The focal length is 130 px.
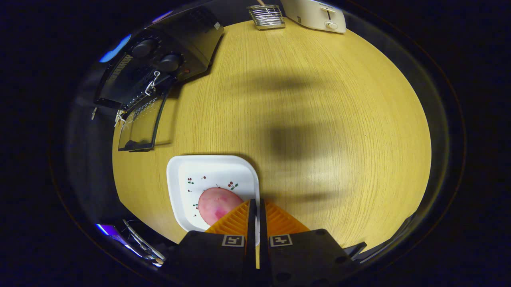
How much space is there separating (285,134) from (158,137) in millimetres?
254

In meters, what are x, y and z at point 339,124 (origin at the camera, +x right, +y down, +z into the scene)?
(0.105, -0.032, 0.141)

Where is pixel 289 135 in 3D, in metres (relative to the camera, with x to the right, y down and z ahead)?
(0.038, -0.015, 0.154)

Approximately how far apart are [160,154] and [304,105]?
0.900 ft

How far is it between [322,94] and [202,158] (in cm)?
19.8

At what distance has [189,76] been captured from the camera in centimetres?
19.6

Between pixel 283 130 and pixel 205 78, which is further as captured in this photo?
pixel 205 78

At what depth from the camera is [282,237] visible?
61 mm

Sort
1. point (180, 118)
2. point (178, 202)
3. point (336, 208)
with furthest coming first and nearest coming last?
point (180, 118) → point (178, 202) → point (336, 208)

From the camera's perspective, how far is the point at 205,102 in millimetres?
191

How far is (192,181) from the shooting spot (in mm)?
168

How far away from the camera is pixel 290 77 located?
0.165 metres

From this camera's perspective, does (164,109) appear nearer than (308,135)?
No

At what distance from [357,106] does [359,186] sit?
0.129 metres

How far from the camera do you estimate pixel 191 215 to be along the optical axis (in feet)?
0.535

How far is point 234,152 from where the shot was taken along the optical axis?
16.6 cm

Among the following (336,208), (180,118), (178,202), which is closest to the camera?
(336,208)

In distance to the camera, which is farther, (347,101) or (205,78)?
(205,78)

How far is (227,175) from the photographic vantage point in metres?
0.157

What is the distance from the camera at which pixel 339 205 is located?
12.5cm

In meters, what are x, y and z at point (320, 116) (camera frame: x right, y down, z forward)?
(0.078, -0.042, 0.148)

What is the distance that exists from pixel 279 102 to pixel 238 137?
76 mm

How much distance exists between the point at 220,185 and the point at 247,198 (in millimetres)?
41
